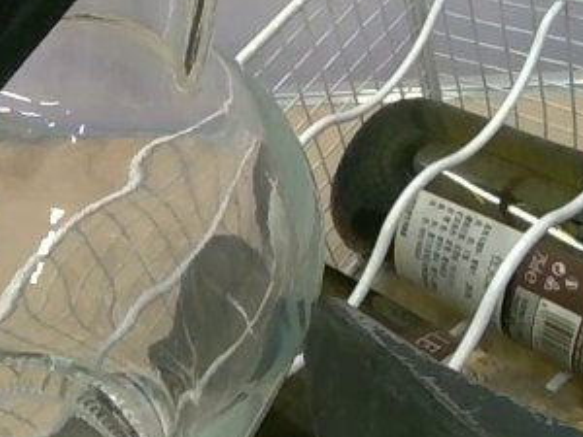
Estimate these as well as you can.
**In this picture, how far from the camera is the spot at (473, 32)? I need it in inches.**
Close to 13.7 in.

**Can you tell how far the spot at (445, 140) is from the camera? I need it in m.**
0.347 m.

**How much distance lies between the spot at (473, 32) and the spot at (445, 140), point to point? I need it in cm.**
Estimated: 4.4 cm.

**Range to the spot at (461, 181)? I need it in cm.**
It's about 32.9 cm away.

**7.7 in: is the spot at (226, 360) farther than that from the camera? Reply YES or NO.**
NO

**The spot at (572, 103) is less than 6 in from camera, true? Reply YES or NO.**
NO

